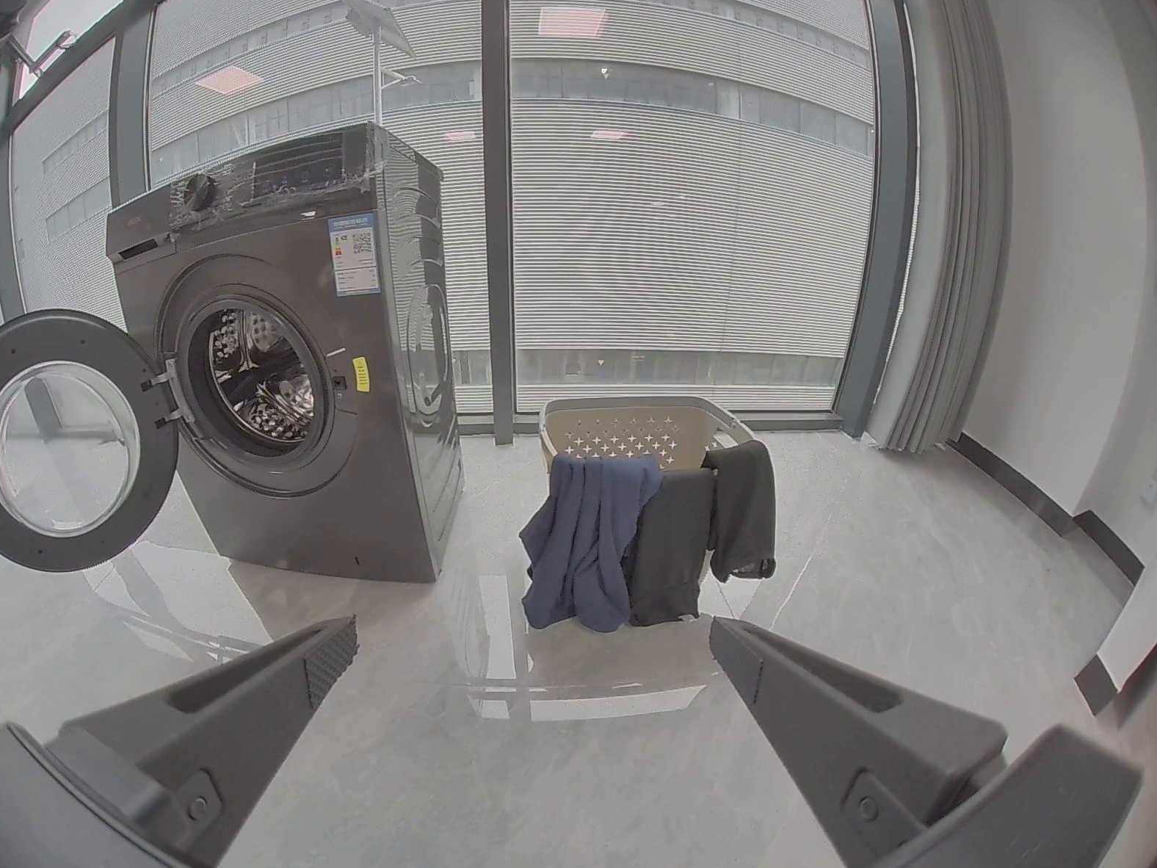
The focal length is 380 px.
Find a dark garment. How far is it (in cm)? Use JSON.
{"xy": [745, 495], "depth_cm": 55.7}
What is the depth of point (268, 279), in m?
0.49
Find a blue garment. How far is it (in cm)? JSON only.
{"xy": [578, 537], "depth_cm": 58.0}
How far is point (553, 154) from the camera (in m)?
1.04
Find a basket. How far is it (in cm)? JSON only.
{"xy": [677, 428], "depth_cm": 81.1}
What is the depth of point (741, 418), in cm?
139.0
